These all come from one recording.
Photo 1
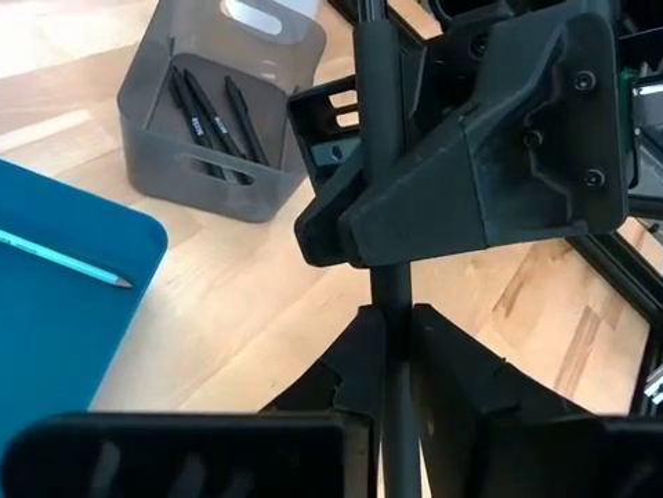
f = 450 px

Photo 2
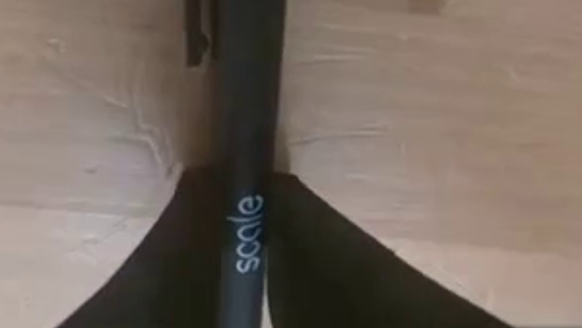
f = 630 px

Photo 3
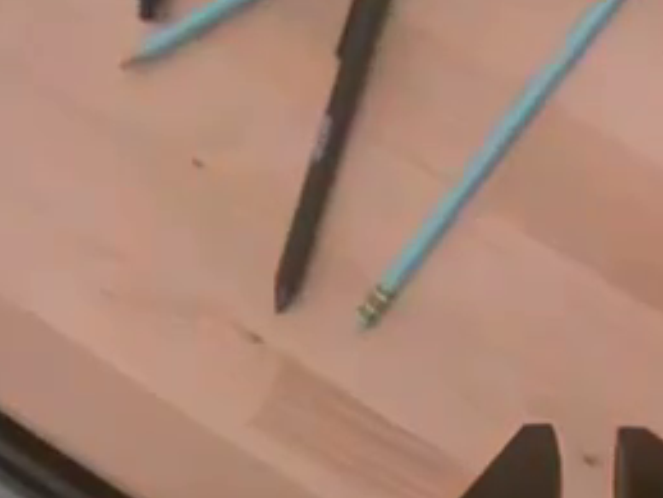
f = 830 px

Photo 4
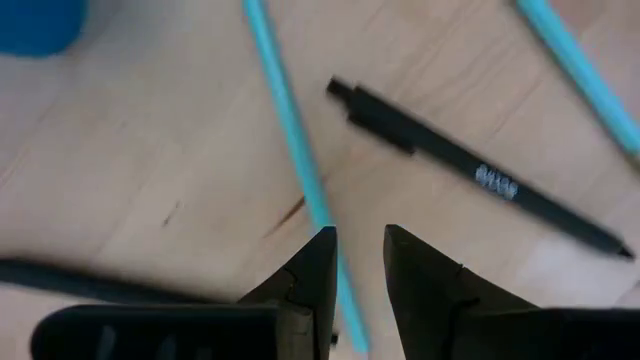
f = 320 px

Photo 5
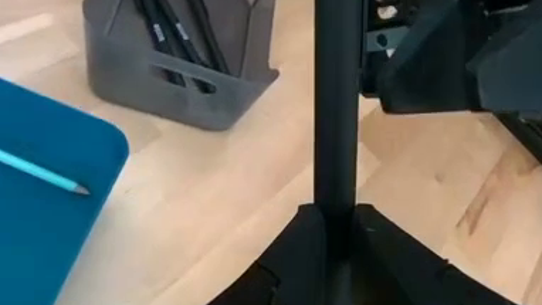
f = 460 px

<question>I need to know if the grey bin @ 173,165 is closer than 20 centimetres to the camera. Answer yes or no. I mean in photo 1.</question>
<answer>no</answer>
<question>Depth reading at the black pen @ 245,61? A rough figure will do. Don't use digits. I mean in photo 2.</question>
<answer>eight centimetres</answer>
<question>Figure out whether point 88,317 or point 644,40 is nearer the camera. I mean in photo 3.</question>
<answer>point 644,40</answer>
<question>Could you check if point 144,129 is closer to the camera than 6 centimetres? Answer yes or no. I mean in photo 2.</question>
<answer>no</answer>
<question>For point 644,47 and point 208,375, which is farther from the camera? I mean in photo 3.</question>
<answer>point 208,375</answer>
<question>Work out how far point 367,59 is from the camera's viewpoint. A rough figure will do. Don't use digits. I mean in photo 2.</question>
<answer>nine centimetres</answer>
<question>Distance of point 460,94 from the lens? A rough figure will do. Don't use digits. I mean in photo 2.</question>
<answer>ten centimetres</answer>
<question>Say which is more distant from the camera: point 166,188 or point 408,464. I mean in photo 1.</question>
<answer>point 166,188</answer>
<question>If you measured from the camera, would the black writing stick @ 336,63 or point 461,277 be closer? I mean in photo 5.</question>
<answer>point 461,277</answer>
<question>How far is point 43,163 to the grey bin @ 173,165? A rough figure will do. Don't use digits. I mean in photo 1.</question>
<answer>ten centimetres</answer>
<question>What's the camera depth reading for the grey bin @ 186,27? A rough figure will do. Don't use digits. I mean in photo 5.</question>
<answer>forty-three centimetres</answer>
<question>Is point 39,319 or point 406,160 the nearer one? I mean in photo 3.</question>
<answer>point 406,160</answer>
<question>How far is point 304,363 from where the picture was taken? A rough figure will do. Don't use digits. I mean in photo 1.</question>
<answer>thirty-five centimetres</answer>
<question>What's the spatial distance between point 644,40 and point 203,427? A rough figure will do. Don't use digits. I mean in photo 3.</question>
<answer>twenty-four centimetres</answer>
